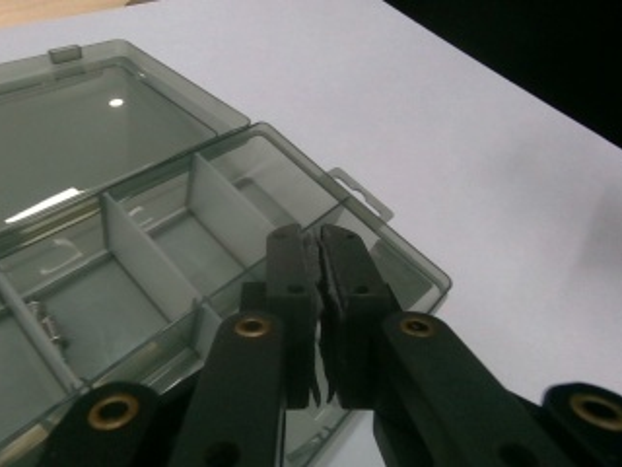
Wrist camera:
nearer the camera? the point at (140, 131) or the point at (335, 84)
the point at (140, 131)
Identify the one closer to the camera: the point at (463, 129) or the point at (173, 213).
the point at (173, 213)
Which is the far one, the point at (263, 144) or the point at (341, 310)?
the point at (263, 144)
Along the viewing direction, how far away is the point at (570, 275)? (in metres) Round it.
0.30 metres
